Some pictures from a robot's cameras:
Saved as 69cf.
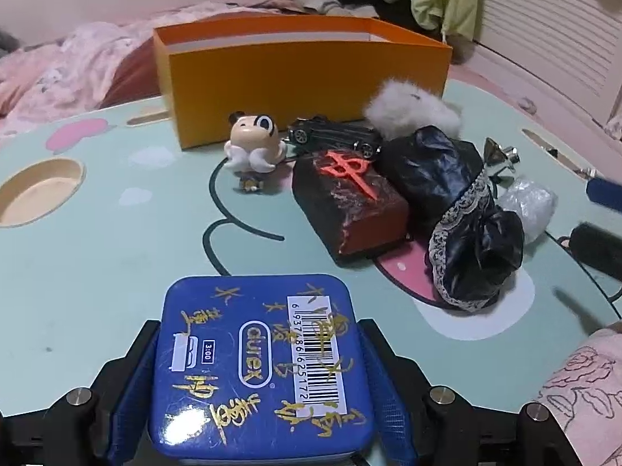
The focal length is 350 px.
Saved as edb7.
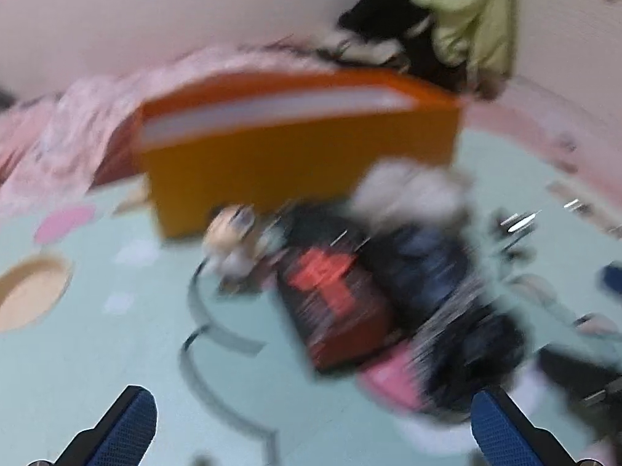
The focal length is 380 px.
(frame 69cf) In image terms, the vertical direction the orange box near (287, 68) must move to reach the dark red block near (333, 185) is down.
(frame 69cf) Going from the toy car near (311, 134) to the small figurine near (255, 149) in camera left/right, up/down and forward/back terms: 33 millimeters to the left, 15 millimeters down and 20 millimeters back.
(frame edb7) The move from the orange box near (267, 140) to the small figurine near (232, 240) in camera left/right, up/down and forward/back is 12 millimeters to the left, 62 millimeters down and 29 millimeters back.
